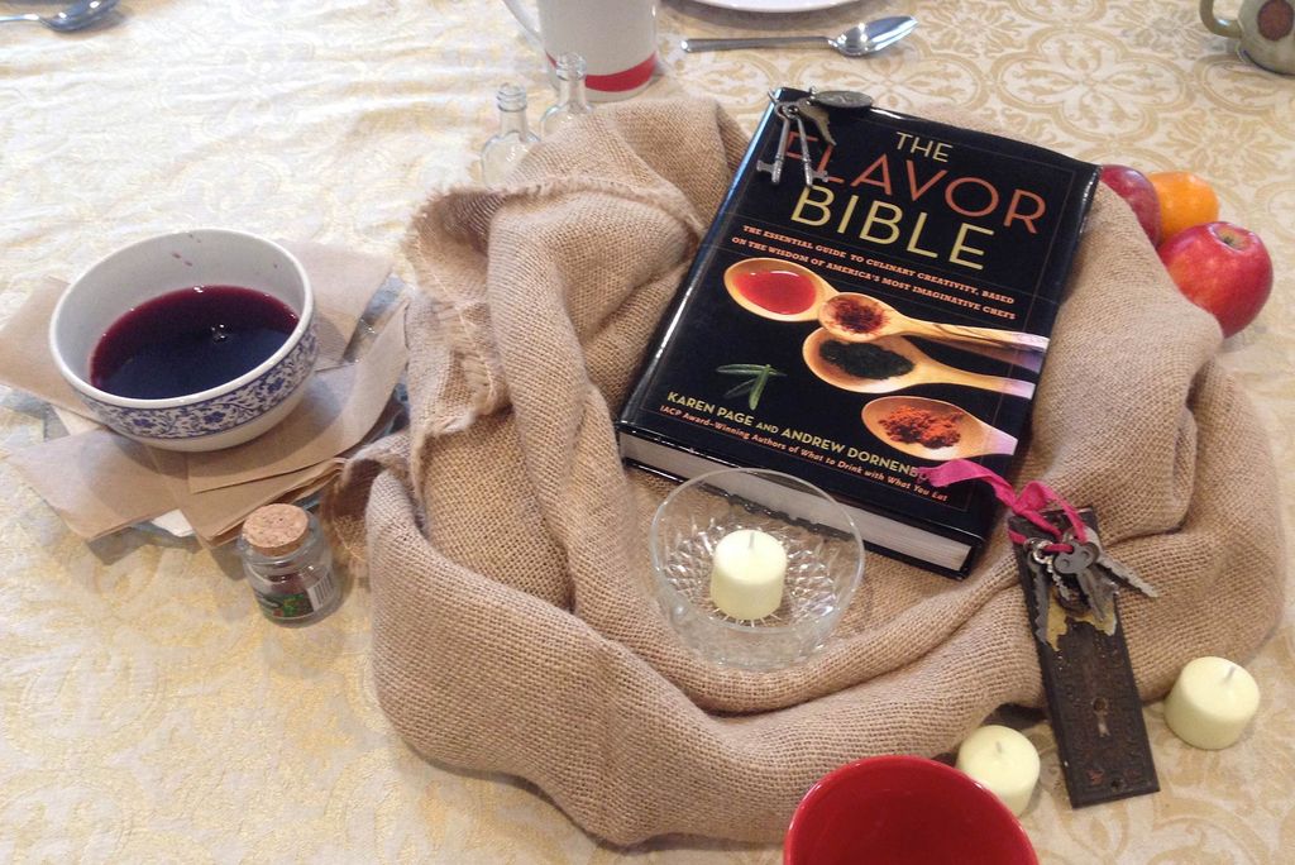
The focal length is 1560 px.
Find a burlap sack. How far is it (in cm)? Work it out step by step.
Position in the image: (572, 522)
Edges: (338, 496), (1277, 522)
Size in pixels = sqrt((1277 - 338)^2 + (522 - 496)^2) = 939 px
Real size ≈ 48.8 cm
Distance = focal length * real size / size in pixels = 1560 * 48.8 / 939 = 81.1 cm
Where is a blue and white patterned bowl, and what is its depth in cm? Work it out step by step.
Position in the image: (173, 275)
Edges: (49, 324), (316, 347)
Size in pixels = sqrt((316 - 49)^2 + (347 - 324)^2) = 268 px
Real size ≈ 14.5 cm
Distance = focal length * real size / size in pixels = 1560 * 14.5 / 268 = 84.4 cm
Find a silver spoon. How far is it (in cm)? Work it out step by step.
Position in the image: (841, 44)
Edges: (683, 47), (916, 25)
Size in pixels = sqrt((916 - 683)^2 + (47 - 25)^2) = 234 px
Real size ≈ 18.0 cm
Distance = focal length * real size / size in pixels = 1560 * 18.0 / 234 = 120.0 cm
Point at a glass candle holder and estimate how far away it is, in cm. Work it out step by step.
Position in the image: (760, 516)
Edges: (651, 534), (854, 593)
Size in pixels = sqrt((854 - 651)^2 + (593 - 534)^2) = 211 px
Real size ≈ 11.3 cm
Distance = focal length * real size / size in pixels = 1560 * 11.3 / 211 = 83.5 cm
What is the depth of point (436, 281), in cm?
87.9
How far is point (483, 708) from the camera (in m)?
0.754
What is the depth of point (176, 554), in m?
0.864
